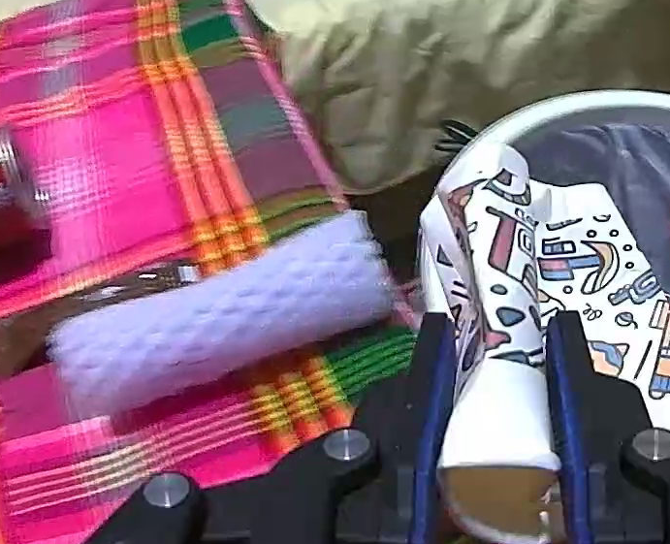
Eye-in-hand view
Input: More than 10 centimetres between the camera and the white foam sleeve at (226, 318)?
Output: yep
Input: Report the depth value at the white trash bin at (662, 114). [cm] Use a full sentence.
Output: The white trash bin at (662, 114) has a depth from the camera of 27.5 centimetres.
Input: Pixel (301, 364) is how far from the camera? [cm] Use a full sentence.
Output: From the lens, pixel (301, 364) is about 20.2 centimetres away.
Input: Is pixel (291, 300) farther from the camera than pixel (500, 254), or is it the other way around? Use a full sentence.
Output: Comparing pixel (500, 254) and pixel (291, 300), the more distant object is pixel (291, 300).
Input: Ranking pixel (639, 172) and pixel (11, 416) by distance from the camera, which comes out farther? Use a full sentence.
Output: As for pixel (639, 172) and pixel (11, 416), the farther away is pixel (639, 172).
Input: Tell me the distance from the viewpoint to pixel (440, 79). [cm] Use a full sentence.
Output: The z-distance from the camera to pixel (440, 79) is 56.9 centimetres.
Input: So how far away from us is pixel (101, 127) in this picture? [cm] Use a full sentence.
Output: The depth at pixel (101, 127) is 28.6 centimetres.
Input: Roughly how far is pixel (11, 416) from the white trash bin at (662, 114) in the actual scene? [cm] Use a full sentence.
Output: The real-world distance between pixel (11, 416) and the white trash bin at (662, 114) is approximately 33.5 centimetres.
